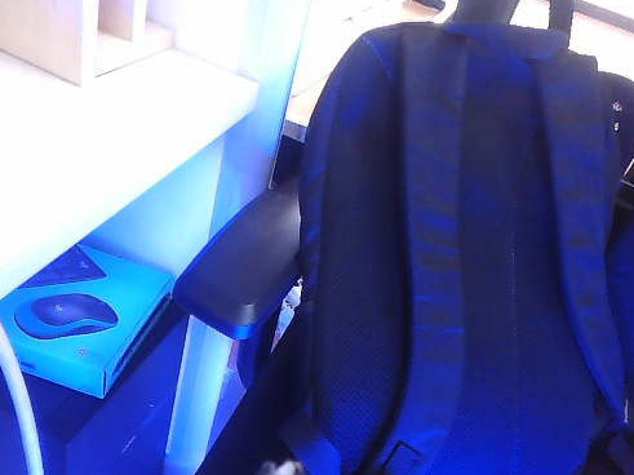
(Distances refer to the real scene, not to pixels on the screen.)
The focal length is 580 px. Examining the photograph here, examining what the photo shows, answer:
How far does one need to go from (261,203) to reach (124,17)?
19.1cm

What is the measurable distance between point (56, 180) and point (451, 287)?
12.55 inches

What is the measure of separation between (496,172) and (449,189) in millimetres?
69

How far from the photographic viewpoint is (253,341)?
2.208ft

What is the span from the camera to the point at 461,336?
1.655ft

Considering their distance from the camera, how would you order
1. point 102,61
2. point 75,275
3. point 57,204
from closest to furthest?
point 57,204, point 102,61, point 75,275

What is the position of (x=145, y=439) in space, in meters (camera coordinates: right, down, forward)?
(-0.229, 0.270, 0.794)

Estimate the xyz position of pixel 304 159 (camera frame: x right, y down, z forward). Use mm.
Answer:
(-11, -68, 514)

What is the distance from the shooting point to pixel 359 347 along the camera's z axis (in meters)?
0.479

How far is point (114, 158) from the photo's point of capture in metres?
0.393

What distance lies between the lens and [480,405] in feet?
1.642

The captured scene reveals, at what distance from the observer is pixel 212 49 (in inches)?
21.52

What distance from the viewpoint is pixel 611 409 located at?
573 mm

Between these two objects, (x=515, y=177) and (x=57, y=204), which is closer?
(x=57, y=204)

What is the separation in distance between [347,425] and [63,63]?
0.352m

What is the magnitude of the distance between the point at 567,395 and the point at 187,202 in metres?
0.435

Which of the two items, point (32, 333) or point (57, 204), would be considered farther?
point (32, 333)

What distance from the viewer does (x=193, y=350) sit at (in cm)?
79.0

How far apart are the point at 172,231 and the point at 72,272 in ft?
0.380

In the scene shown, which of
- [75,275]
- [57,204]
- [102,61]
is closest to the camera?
[57,204]

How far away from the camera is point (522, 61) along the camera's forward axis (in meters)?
0.531

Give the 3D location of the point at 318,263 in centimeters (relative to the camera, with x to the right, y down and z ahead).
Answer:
(0.1, 2.2, 49.4)

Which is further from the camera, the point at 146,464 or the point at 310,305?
the point at 146,464
